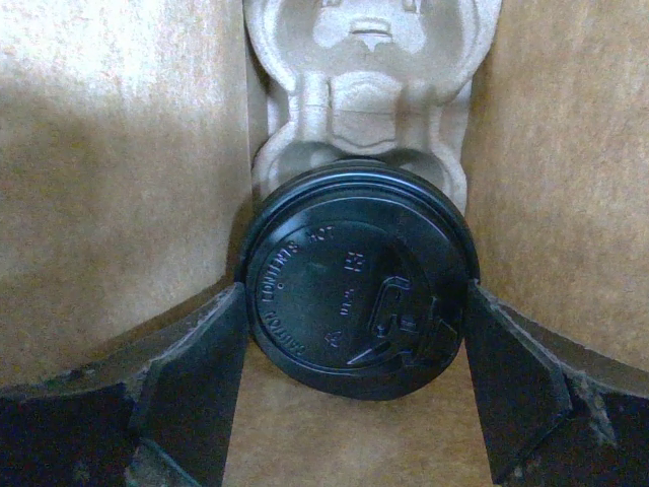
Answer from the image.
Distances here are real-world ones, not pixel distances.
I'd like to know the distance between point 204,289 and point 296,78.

Looks like 8.4 centimetres.

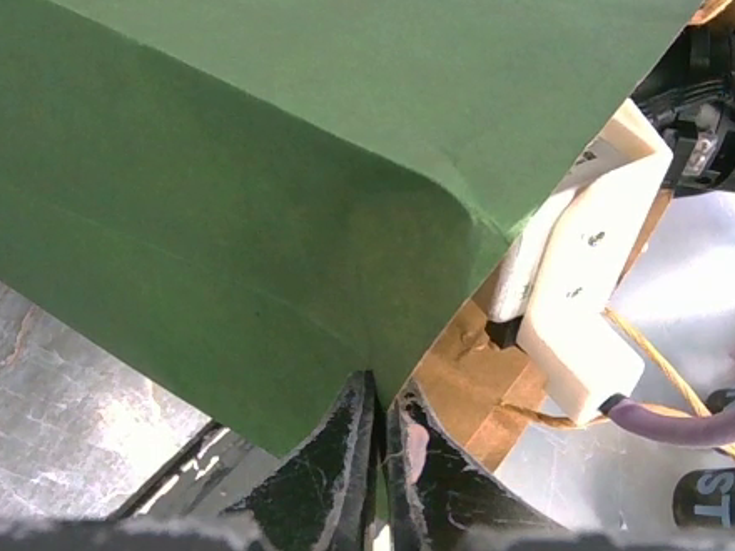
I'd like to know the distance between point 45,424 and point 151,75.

Looks like 23.0 centimetres.

